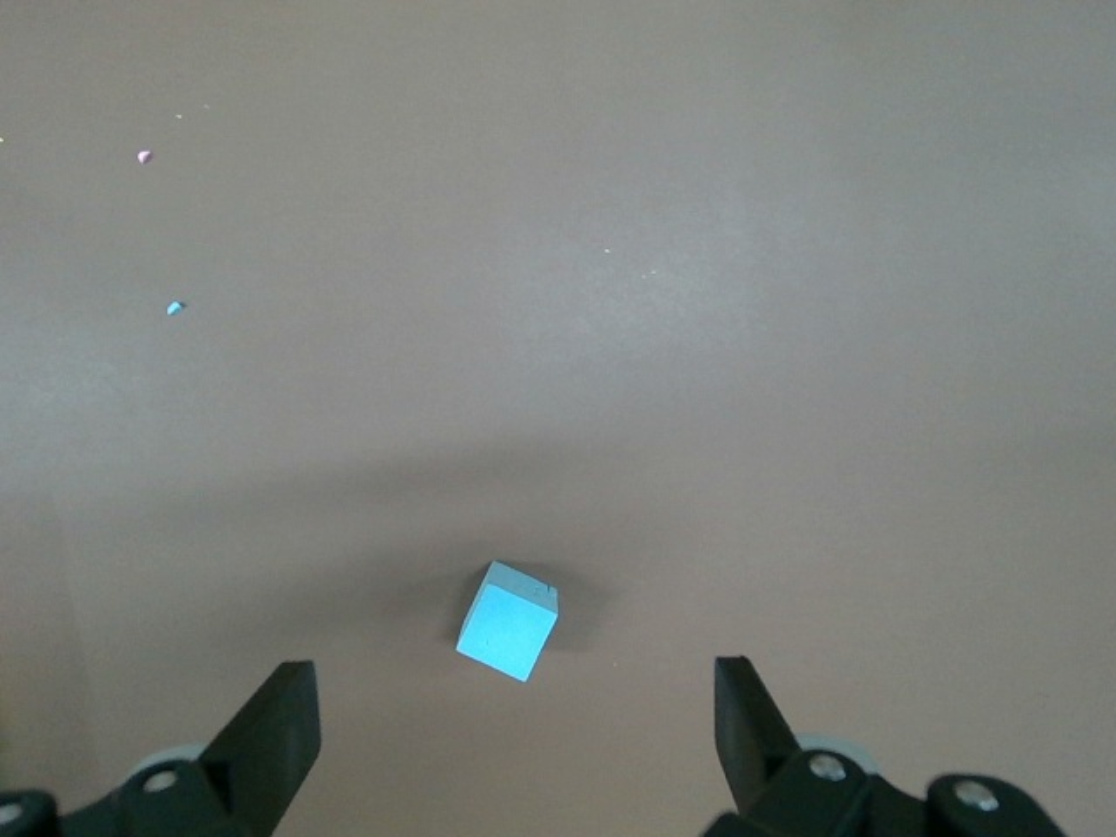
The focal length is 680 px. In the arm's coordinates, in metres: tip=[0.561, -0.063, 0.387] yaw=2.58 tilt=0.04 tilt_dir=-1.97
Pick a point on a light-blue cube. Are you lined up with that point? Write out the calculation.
Light-blue cube: at (513, 614)
Going straight down, the gripper lands at: (548, 458)
Offset right in the picture ≈ -0.027 m
Offset up in the picture ≈ -0.109 m
Picture right, in the arm's axes = (cos(yaw), sin(yaw)) = (cos(2.58), sin(2.58)) = (-0.846, 0.533)
Picture up, in the arm's axes = (-sin(yaw), cos(yaw)) = (-0.533, -0.846)
Move = offset right * picture right + offset up * picture up = -0.027 * (-0.846, 0.533) + (-0.109) * (-0.533, -0.846) = (0.081, 0.078) m
Goal = tip + move = (0.561, -0.063) + (0.081, 0.078) = (0.642, 0.015) m
Length of the move = sqrt(0.081^2 + 0.078^2) = 0.112 m
Lined up (within 0.02 m)? 0.112 >= 0.02, so no
